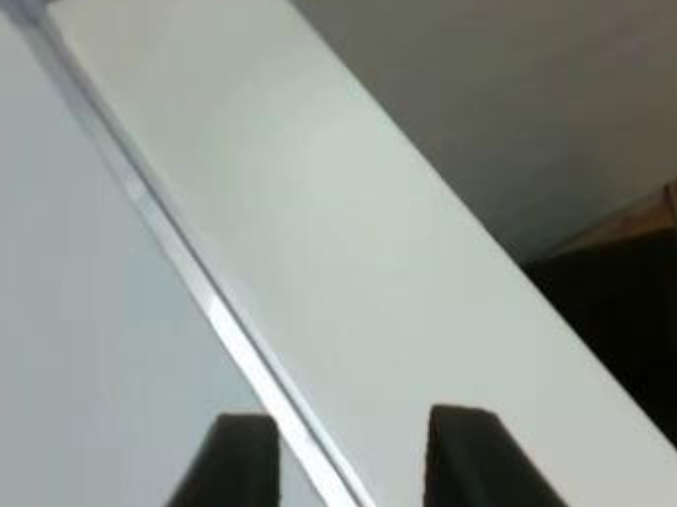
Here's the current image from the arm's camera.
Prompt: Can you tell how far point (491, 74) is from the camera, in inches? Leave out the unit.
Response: 44.2

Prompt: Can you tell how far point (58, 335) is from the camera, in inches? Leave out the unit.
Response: 21.9

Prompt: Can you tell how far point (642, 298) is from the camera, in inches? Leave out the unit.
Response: 52.2

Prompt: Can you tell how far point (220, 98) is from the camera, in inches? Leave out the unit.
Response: 25.4

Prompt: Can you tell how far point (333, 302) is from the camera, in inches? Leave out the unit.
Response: 21.9

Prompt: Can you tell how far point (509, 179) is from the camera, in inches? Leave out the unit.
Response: 50.2

